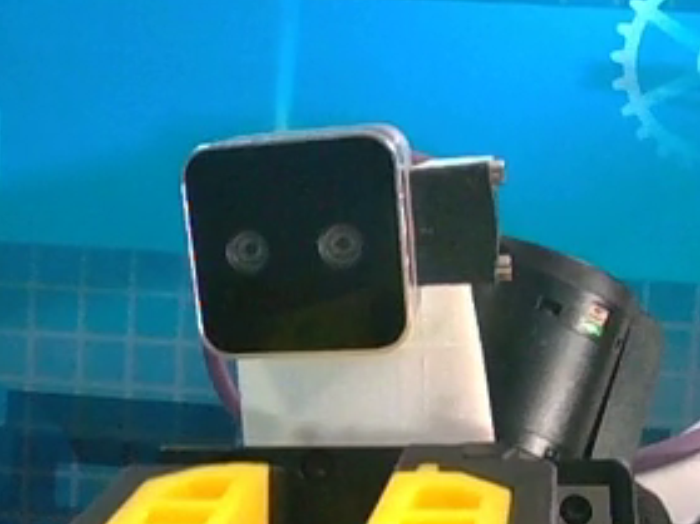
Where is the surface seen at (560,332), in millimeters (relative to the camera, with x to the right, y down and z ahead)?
(53, 18, 255)

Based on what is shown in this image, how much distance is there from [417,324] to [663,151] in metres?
0.57

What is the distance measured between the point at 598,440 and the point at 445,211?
10.9 centimetres

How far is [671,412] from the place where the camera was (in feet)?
2.38

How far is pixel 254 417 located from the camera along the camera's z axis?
0.645ft

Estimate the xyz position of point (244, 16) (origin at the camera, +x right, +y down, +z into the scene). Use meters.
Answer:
(-0.076, -0.175, 0.694)

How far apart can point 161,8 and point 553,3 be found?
27.6 cm

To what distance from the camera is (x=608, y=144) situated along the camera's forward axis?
71.0cm

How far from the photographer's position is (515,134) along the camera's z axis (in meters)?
0.71

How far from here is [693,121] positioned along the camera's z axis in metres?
0.71

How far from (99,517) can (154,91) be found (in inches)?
22.96

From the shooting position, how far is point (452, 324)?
187 millimetres

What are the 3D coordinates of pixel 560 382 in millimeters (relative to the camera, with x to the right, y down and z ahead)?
(53, 31, 253)

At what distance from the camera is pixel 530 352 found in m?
0.25

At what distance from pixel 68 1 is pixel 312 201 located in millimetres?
569

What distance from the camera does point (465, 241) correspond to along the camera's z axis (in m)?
0.18

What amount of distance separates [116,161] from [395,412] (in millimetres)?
546

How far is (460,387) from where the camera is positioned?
0.623 ft
